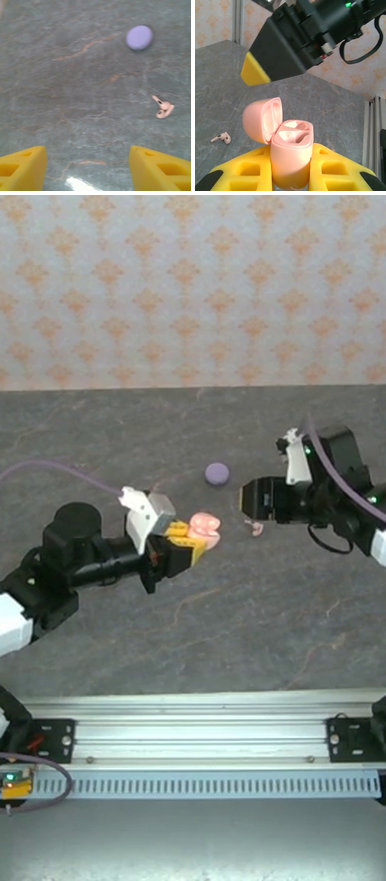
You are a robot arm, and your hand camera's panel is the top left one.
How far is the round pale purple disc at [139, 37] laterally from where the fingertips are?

Right: 101 mm.

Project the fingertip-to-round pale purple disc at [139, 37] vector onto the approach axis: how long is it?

250 mm.

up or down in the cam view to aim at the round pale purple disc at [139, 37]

Up.

